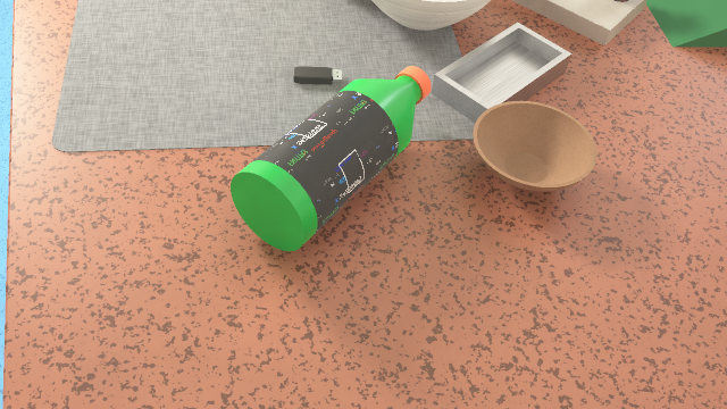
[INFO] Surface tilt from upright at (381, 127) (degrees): 46°
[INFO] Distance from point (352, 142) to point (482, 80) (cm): 20.4 centimeters
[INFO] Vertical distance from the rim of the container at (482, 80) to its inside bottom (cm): 1.6 centimeters
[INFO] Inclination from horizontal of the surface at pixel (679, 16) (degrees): 25°
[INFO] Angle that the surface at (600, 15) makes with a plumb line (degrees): 90°
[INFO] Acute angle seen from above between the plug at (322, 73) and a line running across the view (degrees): 3°
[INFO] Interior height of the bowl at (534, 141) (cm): 3.0 centimeters
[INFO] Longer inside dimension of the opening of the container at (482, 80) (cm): 11.2 centimeters
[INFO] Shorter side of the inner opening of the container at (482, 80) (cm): 5.1 centimeters
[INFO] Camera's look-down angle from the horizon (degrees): 48°
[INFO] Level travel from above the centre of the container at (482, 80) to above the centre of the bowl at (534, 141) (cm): 11.3 centimeters
